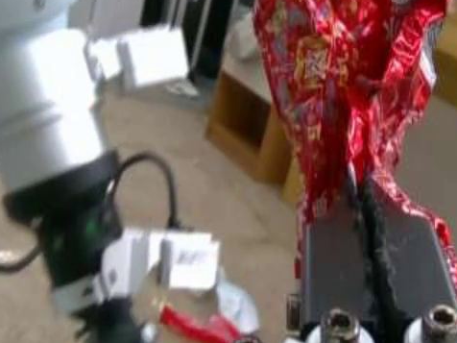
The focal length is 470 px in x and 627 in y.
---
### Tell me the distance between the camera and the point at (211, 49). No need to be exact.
Approximately 11 ft.

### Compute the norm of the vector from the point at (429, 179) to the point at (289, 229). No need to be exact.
Approximately 2 ft.

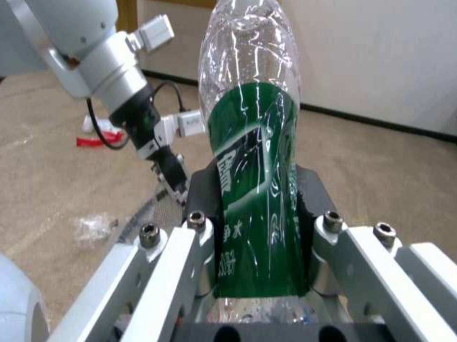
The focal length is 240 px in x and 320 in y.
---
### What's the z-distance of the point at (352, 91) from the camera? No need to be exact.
Approximately 7 ft.

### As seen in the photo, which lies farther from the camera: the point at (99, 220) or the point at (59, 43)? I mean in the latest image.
The point at (99, 220).

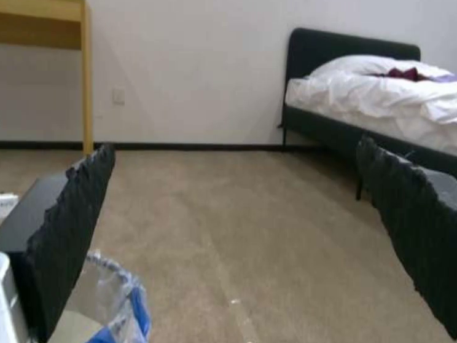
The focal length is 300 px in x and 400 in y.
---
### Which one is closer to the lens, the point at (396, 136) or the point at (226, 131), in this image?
The point at (396, 136).

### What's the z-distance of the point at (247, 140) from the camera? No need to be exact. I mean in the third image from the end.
Approximately 8 ft.

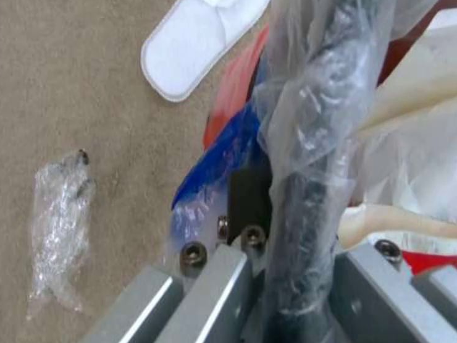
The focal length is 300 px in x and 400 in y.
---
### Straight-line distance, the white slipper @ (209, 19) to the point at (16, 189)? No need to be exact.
Approximately 1 ft.

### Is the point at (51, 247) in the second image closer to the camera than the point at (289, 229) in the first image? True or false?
True.

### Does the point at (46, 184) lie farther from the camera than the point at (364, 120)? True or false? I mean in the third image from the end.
False.

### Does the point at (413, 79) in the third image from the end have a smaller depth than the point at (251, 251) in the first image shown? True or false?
False.

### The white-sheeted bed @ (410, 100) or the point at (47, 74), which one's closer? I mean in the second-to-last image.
The white-sheeted bed @ (410, 100).

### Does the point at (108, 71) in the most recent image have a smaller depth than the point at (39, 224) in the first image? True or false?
False.

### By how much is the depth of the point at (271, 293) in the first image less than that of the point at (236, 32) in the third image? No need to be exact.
4 ft.

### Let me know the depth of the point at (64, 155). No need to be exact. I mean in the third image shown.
Approximately 7 ft.

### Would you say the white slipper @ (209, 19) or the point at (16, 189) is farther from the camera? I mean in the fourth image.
The white slipper @ (209, 19).

